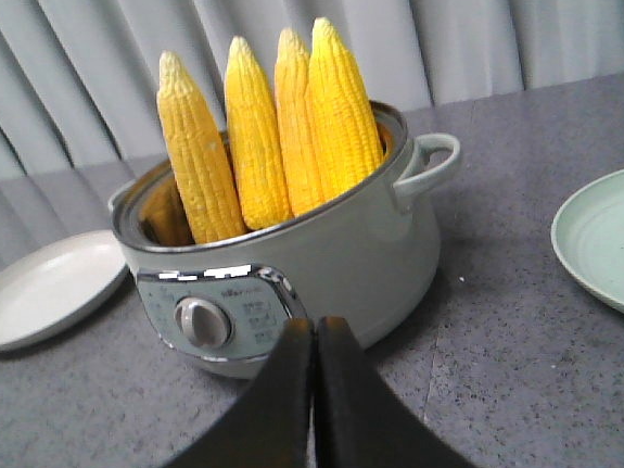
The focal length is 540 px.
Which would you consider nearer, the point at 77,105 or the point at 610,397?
the point at 610,397

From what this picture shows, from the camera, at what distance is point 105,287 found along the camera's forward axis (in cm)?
55.7

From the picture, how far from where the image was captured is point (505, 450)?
1.017 feet

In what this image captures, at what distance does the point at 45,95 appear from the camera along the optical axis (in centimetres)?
98.8

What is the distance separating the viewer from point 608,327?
1.172 feet

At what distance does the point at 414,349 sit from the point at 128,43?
753 mm

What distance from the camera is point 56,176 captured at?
1.070 meters

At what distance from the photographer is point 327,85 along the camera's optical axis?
0.416 meters

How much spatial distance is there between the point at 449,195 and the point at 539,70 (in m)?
0.297

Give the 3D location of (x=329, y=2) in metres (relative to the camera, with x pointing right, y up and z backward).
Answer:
(0.024, 0.324, -0.752)

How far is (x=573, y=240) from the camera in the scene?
41.6cm

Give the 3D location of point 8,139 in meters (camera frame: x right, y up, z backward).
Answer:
(-0.626, 0.195, -1.119)

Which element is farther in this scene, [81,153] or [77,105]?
[81,153]

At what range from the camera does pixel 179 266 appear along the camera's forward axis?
0.340m

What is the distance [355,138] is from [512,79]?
43.1cm

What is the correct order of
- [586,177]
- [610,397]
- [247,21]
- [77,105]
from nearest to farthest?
[610,397]
[586,177]
[247,21]
[77,105]

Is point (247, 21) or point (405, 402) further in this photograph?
point (247, 21)

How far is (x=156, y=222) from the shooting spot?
44.4 centimetres

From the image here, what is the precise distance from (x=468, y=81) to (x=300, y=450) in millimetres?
765

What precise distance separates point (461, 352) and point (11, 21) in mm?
920

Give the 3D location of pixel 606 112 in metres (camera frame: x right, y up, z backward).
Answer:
(0.335, 0.139, -0.615)

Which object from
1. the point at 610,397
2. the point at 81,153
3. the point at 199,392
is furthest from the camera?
the point at 81,153

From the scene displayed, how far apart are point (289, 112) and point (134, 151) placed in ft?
2.113
